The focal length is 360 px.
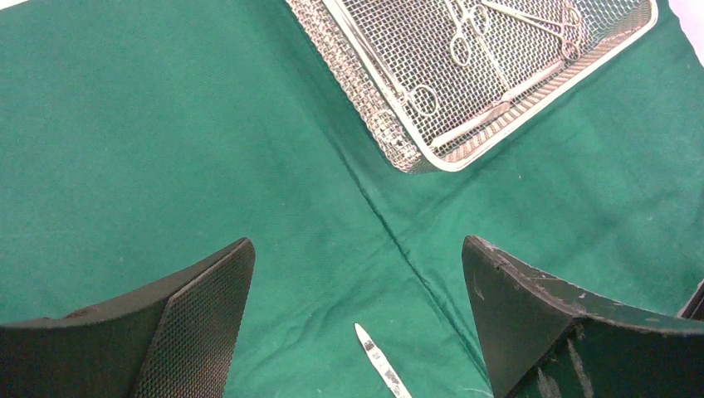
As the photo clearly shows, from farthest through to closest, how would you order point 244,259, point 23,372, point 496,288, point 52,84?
point 52,84
point 244,259
point 496,288
point 23,372

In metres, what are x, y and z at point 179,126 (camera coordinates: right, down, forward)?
(-0.136, -0.056, 0.272)

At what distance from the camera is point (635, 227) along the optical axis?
424 mm

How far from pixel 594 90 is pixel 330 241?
0.375 m

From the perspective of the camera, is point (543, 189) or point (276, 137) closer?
point (276, 137)

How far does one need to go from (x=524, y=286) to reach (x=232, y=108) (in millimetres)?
260

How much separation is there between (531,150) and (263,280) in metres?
0.304

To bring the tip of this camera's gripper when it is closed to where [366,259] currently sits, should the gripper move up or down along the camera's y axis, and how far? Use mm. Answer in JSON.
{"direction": "down", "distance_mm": 33}

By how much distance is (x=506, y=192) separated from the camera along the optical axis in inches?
14.42

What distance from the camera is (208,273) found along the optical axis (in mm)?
103

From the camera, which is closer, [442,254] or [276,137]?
[276,137]

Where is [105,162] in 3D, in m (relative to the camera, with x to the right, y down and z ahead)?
(-0.180, -0.026, 0.254)

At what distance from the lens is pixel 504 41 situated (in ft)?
1.277

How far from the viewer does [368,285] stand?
306 millimetres

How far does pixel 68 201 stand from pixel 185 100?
0.349 feet

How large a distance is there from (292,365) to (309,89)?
0.227 meters

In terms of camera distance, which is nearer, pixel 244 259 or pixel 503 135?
pixel 244 259

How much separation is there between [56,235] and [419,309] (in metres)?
0.280

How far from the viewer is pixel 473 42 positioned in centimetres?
37.3

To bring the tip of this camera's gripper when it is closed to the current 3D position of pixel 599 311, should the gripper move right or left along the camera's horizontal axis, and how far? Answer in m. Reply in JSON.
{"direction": "right", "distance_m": 0.049}

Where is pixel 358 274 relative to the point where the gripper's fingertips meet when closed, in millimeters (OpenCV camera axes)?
(0, 45, 156)

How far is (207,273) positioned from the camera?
4.03 inches

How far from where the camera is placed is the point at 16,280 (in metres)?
0.229

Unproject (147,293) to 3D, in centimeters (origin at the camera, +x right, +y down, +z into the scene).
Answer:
(-5.2, 2.3, 8.8)

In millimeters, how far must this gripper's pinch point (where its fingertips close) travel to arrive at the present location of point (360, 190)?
168

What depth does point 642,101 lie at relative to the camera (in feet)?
1.499

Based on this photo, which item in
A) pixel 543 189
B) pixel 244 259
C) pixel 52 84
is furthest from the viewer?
pixel 543 189
